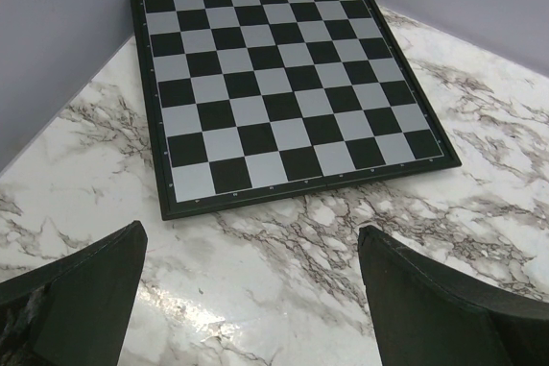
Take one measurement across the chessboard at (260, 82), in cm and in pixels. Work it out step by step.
Actual size ≈ 31.3 cm
Opposite edges: (146, 102), (405, 59)
Size in the image = √((405 - 146)² + (102 - 59)²) = 263 px
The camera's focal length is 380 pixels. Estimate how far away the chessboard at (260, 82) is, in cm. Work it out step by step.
Depth = focal length · actual size / size in the image = 380 · 31.3 / 263 = 45.2 cm
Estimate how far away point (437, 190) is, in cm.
41.0
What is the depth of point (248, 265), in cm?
34.5
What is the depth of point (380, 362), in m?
0.323
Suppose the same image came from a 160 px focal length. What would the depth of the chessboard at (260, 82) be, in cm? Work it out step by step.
Depth = focal length · actual size / size in the image = 160 · 31.3 / 263 = 19.0 cm
